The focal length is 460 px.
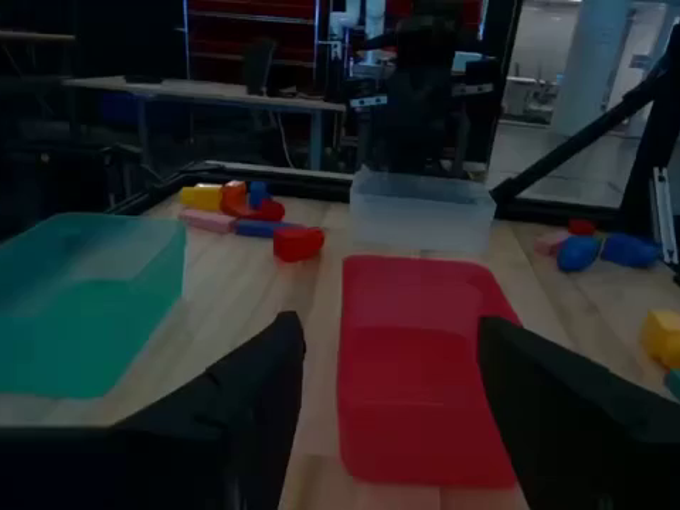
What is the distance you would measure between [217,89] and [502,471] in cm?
290.1

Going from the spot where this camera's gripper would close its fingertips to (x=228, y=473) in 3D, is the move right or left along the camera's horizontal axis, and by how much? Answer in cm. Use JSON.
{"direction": "left", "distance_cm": 2.8}

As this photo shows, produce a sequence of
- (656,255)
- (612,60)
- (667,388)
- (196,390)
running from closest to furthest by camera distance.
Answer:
(196,390) < (667,388) < (656,255) < (612,60)

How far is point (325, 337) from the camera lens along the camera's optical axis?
40.0 centimetres

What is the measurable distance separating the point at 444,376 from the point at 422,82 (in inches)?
13.31

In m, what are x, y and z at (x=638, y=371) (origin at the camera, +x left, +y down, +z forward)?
(-0.255, 0.100, 0.379)

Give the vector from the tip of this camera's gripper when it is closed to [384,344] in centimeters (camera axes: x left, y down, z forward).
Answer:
(-2.5, 5.7, 28.5)

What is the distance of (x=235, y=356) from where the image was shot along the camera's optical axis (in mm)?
81

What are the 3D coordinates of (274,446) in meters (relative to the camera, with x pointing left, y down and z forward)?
(0.011, 0.033, 0.079)

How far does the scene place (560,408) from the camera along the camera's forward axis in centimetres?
7.2

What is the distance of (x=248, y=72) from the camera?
9.434 ft

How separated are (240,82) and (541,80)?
8.921 feet

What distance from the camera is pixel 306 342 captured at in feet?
1.284

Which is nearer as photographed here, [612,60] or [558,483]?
[558,483]

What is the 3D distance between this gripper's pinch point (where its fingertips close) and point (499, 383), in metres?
0.025

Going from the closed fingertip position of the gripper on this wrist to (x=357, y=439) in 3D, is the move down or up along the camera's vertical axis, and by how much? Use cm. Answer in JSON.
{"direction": "down", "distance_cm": 8.2}

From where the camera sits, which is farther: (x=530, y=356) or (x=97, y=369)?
(x=97, y=369)

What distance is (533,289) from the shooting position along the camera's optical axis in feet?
1.664

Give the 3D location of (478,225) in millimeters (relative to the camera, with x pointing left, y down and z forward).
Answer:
(-175, -37, 573)

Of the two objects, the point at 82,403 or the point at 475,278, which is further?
the point at 475,278

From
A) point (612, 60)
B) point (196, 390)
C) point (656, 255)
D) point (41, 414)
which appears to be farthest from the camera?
point (612, 60)

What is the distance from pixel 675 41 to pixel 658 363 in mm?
471

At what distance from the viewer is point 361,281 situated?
1.309 ft

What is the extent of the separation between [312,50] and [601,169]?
2266 mm

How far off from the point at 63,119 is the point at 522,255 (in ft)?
11.057

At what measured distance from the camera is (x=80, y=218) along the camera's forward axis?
444 millimetres

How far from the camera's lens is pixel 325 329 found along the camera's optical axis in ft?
1.350
